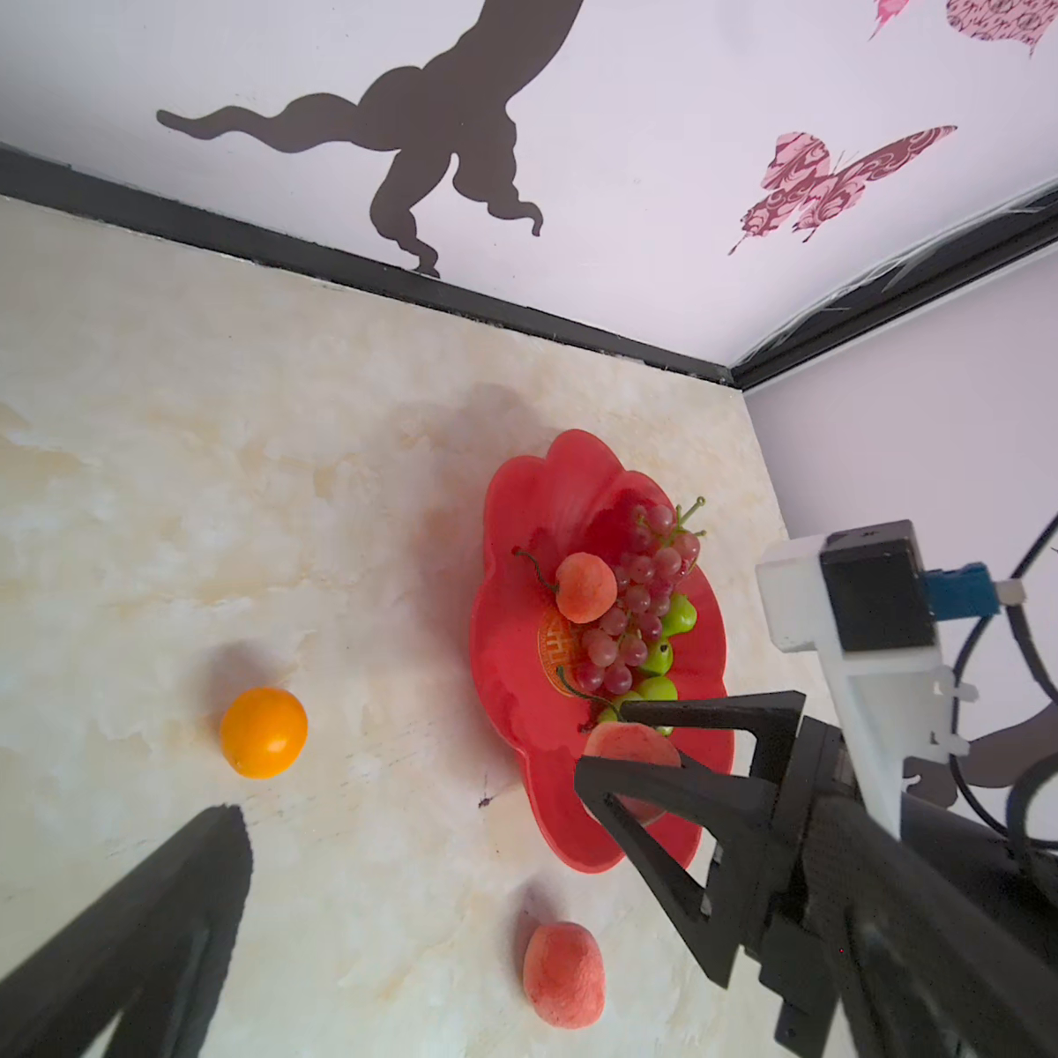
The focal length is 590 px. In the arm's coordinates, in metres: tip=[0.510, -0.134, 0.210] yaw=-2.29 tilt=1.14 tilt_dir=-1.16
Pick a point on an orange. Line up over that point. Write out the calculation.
Orange: at (264, 725)
Going straight down, the gripper lands at: (162, 849)
Error right in the picture ~ 0.017 m
Error up in the picture ~ 0.039 m
Picture right, in the arm's axes = (cos(yaw), sin(yaw)) = (cos(-2.29), sin(-2.29)) = (-0.659, -0.752)
Picture up, in the arm's axes = (-sin(yaw), cos(yaw)) = (0.752, -0.659)
Move = error right * picture right + error up * picture up = 0.017 * (-0.659, -0.752) + 0.039 * (0.752, -0.659) = (0.018, -0.038) m
Goal = tip + move = (0.510, -0.134) + (0.018, -0.038) = (0.528, -0.172) m
Length of the move = sqrt(0.018**2 + (-0.038)**2) = 0.042 m
Lined up before the move (within 0.02 m)? 0.042 >= 0.02, so no
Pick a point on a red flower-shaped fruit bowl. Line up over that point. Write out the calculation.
Red flower-shaped fruit bowl: at (557, 501)
Going straight down, the gripper lands at: (162, 849)
Error right in the picture ~ 0.186 m
Error up in the picture ~ 0.192 m
Picture right, in the arm's axes = (cos(yaw), sin(yaw)) = (cos(-2.29), sin(-2.29)) = (-0.659, -0.752)
Picture up, in the arm's axes = (-sin(yaw), cos(yaw)) = (0.752, -0.659)
Move = error right * picture right + error up * picture up = 0.186 * (-0.659, -0.752) + 0.192 * (0.752, -0.659) = (0.022, -0.266) m
Goal = tip + move = (0.510, -0.134) + (0.022, -0.266) = (0.532, -0.400) m
Length of the move = sqrt(0.022**2 + (-0.266)**2) = 0.267 m
Lined up before the move (within 0.02 m)? 0.267 >= 0.02, so no
